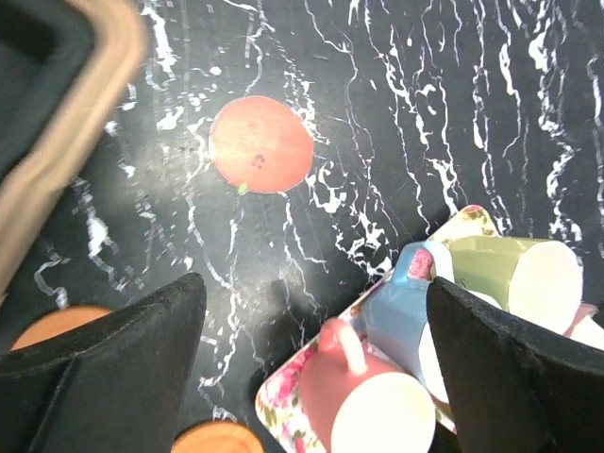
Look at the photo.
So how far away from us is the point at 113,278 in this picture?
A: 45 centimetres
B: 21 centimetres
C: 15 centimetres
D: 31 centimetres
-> D
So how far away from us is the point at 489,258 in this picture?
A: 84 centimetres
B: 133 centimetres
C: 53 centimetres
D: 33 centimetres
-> D
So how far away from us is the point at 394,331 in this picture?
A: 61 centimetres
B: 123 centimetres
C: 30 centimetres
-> C
